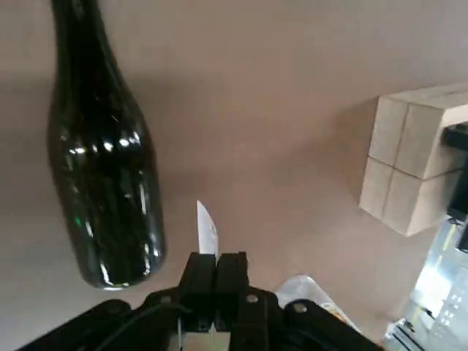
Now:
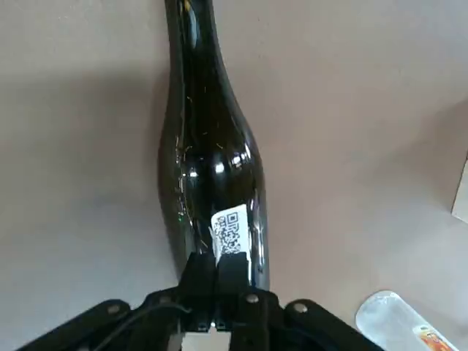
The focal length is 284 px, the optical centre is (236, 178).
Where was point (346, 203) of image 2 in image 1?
[256, 187]
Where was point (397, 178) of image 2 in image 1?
[305, 167]
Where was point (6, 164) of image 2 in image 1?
out of view
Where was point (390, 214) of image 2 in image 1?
[301, 201]
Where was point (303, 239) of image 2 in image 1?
[214, 219]
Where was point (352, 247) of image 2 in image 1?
[264, 230]
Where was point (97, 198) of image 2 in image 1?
out of view
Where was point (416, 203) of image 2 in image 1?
[325, 193]
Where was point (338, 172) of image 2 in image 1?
[246, 157]
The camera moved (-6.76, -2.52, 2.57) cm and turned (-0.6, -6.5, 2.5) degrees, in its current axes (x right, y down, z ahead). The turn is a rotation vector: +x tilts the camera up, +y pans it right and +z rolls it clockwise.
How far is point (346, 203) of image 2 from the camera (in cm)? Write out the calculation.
Same point in image 1: (256, 187)
Lens distortion: small
Corrected for the turn = (256, 187) rotated by (0.6, 6.5, -2.5) degrees = (289, 183)
Disparity in x = 289 - 346 = -57 px
Pixels from centre = 289 - 236 = 53 px
Depth = (focal length · move right - pixels from centre · move ahead) / disparity = (284 · (-6.76) - 53 · 2.57) / (-57) = (-1919.84 - 136.21) / (-57) = -2056.05 / (-57) = 36.1 cm
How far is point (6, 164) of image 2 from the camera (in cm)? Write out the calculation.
Same point in image 1: out of view, so can't triangulate
Estimated depth ≈ 20.9 cm
